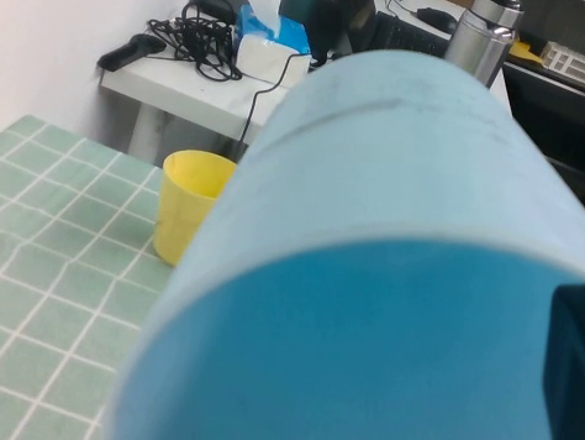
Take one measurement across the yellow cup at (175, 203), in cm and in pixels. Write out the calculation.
Actual size ≈ 9.1 cm
Opposite edges: (153, 241), (207, 152)
Size in the image = √((207 - 153)² + (241 - 152)²) = 104 px
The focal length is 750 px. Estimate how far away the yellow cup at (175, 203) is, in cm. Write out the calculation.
Depth = focal length · actual size / size in the image = 750 · 9.1 / 104 = 65.6 cm
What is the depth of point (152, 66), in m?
1.02
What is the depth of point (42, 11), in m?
0.74
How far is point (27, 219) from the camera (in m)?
0.64
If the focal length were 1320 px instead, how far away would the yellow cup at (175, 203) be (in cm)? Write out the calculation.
Depth = focal length · actual size / size in the image = 1320 · 9.1 / 104 = 115.5 cm
